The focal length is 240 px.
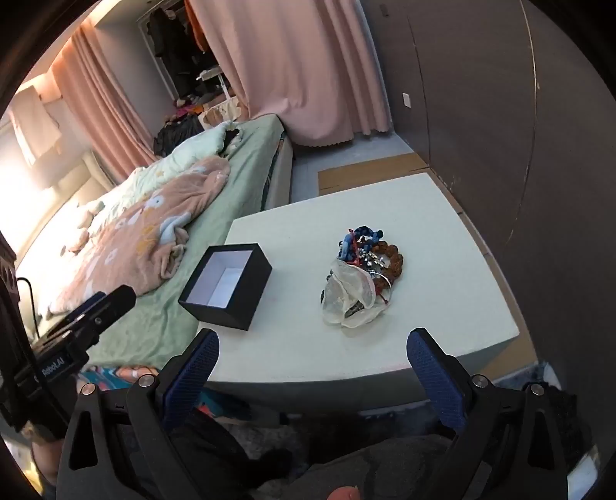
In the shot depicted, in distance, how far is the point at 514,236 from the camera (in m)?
0.537

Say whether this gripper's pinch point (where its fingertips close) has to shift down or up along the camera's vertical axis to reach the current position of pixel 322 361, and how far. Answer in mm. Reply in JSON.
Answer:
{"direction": "down", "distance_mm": 72}

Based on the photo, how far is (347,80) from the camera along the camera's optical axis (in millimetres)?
1234

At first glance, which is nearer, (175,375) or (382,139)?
(175,375)

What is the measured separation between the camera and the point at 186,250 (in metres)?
0.503

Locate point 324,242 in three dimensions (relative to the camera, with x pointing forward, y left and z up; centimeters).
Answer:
(37.8, -2.1, 3.5)

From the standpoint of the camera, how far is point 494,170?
55.5 cm

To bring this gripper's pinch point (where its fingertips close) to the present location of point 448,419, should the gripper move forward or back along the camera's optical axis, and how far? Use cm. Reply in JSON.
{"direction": "back", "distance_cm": 6.9}

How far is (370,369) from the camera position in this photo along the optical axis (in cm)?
22.7

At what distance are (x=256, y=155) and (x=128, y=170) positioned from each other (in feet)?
5.898

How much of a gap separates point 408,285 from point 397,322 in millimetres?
54

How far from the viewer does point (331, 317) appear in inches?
11.21

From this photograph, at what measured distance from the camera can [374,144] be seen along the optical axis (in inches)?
60.39

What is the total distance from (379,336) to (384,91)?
1.789 metres

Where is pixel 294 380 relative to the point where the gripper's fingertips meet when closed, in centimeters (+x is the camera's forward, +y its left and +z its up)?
(11.4, 2.0, -9.4)

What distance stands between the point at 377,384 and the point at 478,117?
32.70 inches

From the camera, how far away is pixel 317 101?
1.321 m

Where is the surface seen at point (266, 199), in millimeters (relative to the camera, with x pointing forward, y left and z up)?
(876, 174, 253)

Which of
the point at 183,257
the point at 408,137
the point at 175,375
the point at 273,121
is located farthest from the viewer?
the point at 408,137

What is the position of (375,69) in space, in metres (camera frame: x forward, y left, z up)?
(1.164, -0.438, 1.340)

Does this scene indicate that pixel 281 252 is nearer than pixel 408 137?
Yes

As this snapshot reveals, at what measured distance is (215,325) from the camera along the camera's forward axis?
0.332m

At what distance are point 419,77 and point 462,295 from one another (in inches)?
44.77

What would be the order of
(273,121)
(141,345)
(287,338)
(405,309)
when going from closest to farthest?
(405,309)
(287,338)
(141,345)
(273,121)

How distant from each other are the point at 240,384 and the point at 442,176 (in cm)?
121.9

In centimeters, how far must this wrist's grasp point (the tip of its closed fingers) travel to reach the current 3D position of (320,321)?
16.4

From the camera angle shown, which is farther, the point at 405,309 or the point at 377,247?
the point at 377,247
